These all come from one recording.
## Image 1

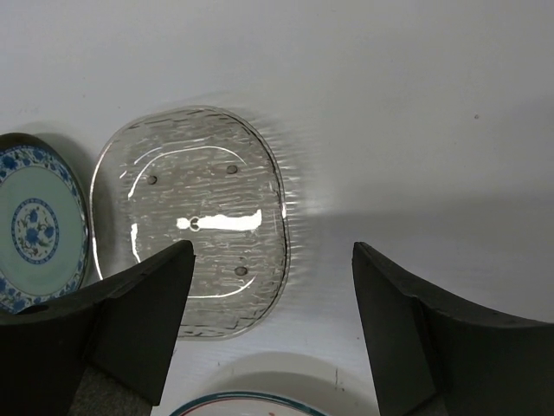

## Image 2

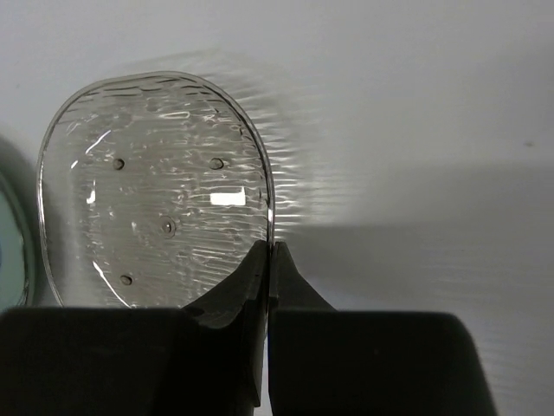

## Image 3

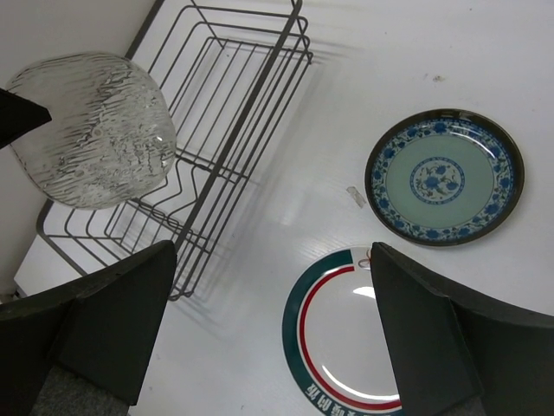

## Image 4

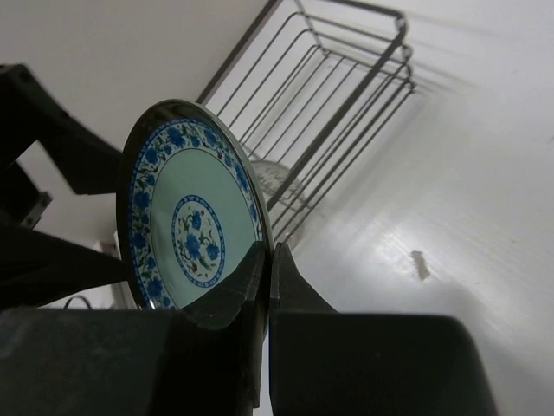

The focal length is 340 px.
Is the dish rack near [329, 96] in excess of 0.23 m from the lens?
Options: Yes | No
Yes
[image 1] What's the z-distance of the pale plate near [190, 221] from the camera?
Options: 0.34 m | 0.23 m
0.23 m
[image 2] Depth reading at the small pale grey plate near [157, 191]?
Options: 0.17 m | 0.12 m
0.17 m
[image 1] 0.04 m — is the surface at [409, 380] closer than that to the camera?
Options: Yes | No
No
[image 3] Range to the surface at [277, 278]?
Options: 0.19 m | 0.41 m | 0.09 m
0.41 m
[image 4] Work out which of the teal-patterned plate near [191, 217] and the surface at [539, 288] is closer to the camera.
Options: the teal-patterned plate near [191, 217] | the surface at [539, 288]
the teal-patterned plate near [191, 217]
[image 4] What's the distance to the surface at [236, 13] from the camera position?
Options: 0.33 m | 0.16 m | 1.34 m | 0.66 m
0.66 m
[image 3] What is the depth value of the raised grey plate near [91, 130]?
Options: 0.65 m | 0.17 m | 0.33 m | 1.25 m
0.33 m
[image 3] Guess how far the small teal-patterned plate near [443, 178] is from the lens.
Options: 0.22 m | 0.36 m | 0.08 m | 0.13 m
0.36 m
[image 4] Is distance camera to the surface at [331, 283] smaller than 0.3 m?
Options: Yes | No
No
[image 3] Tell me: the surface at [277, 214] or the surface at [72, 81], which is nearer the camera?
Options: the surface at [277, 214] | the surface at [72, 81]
the surface at [72, 81]
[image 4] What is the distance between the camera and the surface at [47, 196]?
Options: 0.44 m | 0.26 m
0.26 m
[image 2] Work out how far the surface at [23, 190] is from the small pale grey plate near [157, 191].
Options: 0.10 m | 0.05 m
0.10 m
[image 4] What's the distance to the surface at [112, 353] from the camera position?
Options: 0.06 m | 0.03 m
0.03 m
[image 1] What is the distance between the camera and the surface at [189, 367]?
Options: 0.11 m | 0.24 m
0.24 m
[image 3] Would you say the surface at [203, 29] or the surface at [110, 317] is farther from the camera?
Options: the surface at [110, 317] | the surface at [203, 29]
the surface at [203, 29]
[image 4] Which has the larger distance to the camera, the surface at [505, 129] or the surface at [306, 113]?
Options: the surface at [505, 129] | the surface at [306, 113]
the surface at [306, 113]
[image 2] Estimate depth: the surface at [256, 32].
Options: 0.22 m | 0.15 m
0.15 m
